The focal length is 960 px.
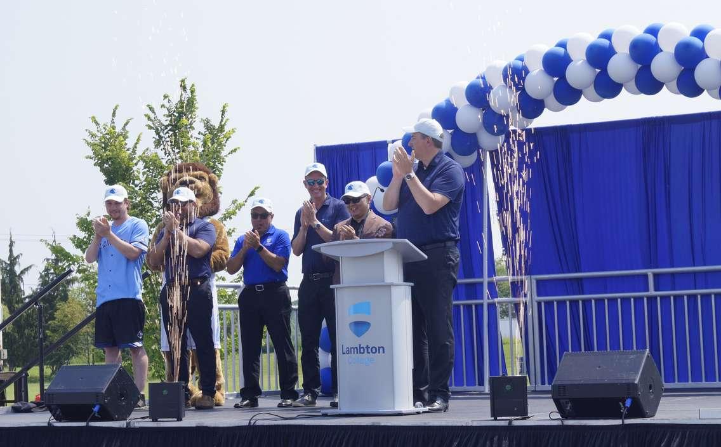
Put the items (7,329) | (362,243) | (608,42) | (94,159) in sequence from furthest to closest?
(7,329), (94,159), (608,42), (362,243)

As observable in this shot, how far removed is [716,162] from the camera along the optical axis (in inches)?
358

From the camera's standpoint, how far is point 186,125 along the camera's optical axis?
58.9 feet

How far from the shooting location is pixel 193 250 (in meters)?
6.80

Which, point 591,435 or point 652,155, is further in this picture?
point 652,155

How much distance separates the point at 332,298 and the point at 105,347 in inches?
67.0

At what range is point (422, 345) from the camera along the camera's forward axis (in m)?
5.95

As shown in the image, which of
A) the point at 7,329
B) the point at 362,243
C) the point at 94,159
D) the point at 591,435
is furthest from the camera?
the point at 7,329

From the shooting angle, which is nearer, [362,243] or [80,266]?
[362,243]

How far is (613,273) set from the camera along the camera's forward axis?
30.0 feet

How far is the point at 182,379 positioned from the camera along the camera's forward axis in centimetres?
703

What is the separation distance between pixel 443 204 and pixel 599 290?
14.1 ft

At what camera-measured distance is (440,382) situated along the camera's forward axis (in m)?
5.78

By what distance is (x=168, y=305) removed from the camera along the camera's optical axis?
6926 millimetres

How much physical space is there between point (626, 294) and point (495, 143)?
6.06 ft

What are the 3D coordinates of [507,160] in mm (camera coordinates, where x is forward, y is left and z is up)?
(9633, -1471, 632)

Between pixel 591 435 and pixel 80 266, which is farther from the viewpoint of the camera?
pixel 80 266

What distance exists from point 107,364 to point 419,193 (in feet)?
7.10

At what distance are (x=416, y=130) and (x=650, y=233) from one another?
14.1 feet

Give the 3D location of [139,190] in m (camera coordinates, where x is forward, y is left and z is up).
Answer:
(18.28, 4.19, 0.63)

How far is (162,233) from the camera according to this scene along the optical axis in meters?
7.12

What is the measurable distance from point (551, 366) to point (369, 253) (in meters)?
4.87

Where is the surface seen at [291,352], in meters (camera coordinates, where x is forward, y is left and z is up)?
(7.09, 0.51, -0.95)
